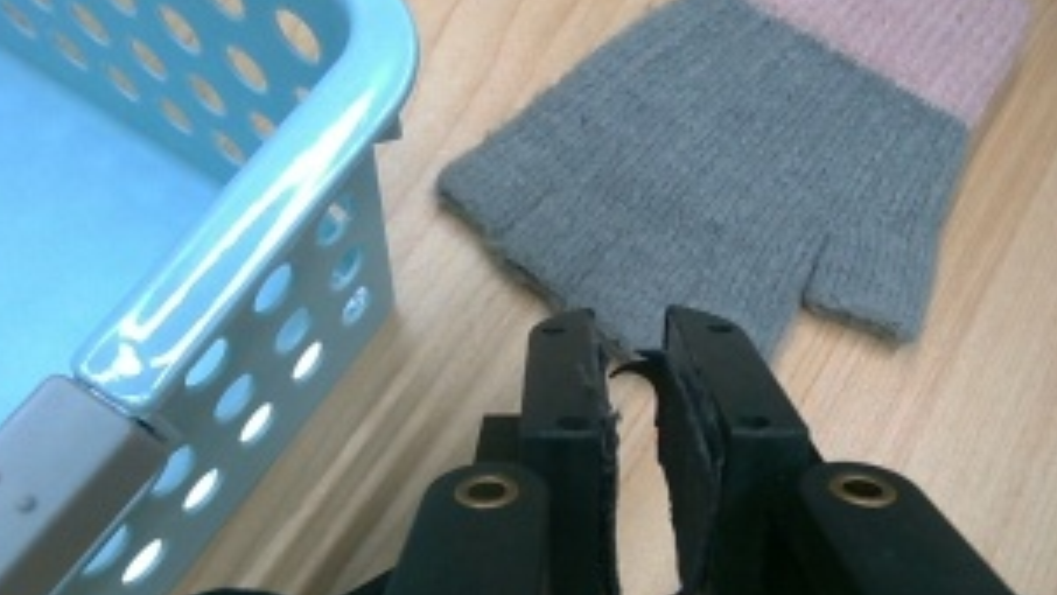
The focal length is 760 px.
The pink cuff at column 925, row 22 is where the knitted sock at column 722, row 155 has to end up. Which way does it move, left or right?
right
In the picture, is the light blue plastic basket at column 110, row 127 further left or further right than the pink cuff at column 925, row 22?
left
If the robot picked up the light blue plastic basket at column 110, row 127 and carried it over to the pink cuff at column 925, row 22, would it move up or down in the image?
up
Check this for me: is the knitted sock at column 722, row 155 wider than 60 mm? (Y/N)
Y
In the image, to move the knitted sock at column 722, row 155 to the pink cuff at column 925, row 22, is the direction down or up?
up
